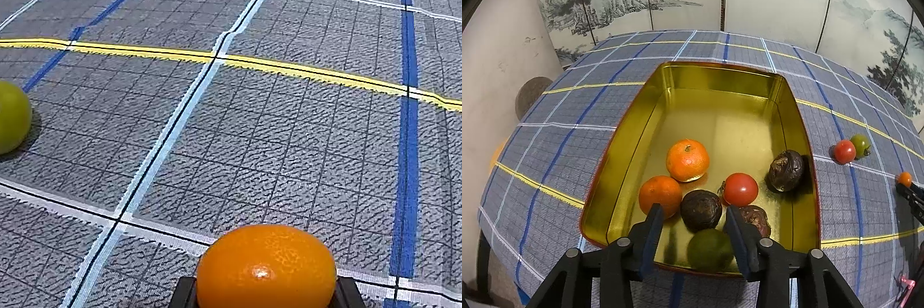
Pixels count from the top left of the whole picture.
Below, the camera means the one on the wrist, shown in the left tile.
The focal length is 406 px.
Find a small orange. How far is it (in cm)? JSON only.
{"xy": [266, 283], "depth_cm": 9.9}
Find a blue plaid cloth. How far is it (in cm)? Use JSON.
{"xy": [398, 108], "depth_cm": 18.6}
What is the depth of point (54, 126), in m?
0.182
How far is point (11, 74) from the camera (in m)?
0.216
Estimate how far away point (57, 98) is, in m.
0.196
